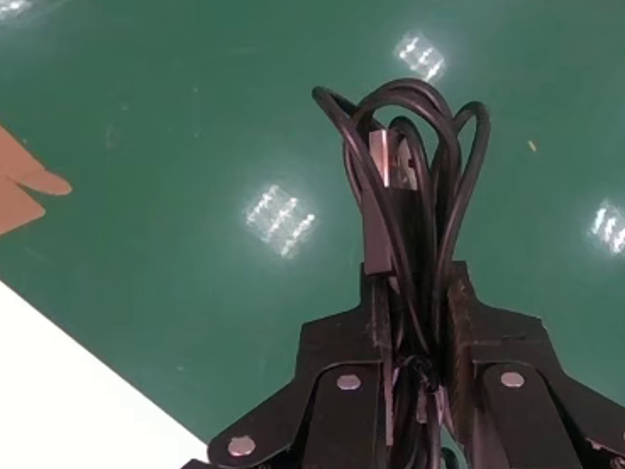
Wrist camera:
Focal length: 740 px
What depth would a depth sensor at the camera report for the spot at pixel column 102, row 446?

18.5 inches

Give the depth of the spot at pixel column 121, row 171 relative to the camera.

23.4 inches

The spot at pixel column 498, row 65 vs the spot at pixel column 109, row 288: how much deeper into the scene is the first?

14.6 inches

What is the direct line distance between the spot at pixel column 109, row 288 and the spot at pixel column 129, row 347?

1.9 inches

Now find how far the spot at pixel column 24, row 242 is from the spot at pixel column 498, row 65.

24.2 inches

